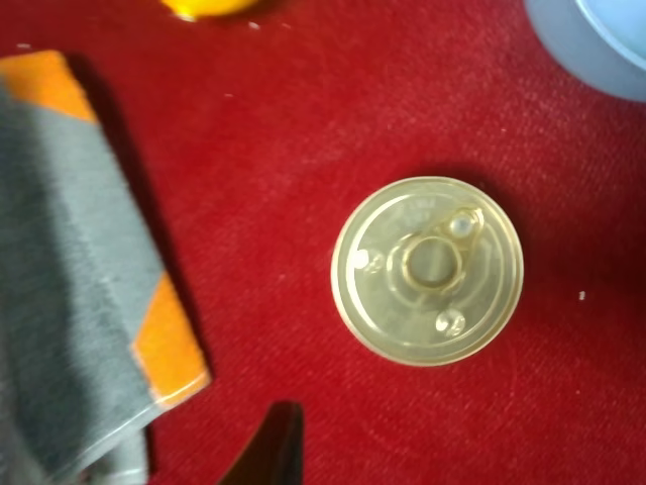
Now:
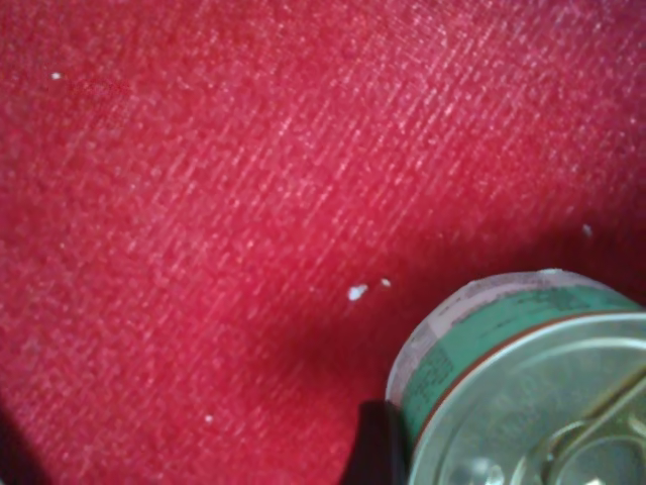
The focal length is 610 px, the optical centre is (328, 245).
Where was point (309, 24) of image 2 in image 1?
[347, 79]
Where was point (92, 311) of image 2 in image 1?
[229, 213]
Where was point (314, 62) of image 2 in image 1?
[348, 96]
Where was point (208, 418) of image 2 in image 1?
[282, 275]
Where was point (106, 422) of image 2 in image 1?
[229, 273]
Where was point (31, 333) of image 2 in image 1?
[198, 222]
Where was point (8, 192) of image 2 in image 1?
[196, 150]
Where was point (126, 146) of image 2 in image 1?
[255, 131]
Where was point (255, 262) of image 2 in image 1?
[313, 193]
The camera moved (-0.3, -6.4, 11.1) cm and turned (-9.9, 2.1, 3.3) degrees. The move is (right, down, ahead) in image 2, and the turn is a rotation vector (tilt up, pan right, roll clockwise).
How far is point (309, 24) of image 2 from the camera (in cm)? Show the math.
Same point in image 1: (347, 79)
Lens distortion: small
With the camera's turn undone = (347, 79) rotated by (9.9, -2.1, -3.3) degrees = (312, -41)
Shift in y = -41 − 24 = -65 px
Pixels from centre = -41 − 245 = -286 px
Depth = (focal length × move down − pixels from centre × move ahead) / shift = (610 × (-6.4) − (-286) × 11.1) / (-65) = (-3904 − (-3174.6)) / (-65) = -729.4 / (-65) = 11.2 cm
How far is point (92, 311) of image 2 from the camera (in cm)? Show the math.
Same point in image 1: (229, 213)
Lens distortion: small
With the camera's turn undone = (229, 213) rotated by (9.9, -2.1, -3.3) degrees = (198, 111)
Shift in y = 111 − 311 = -200 px
Pixels from centre = 111 − 245 = -134 px
Depth = (focal length × move down − pixels from centre × move ahead) / shift = (610 × (-6.4) − (-134) × 11.1) / (-200) = (-3904 − (-1487.4)) / (-200) = -2416.6 / (-200) = 12.1 cm
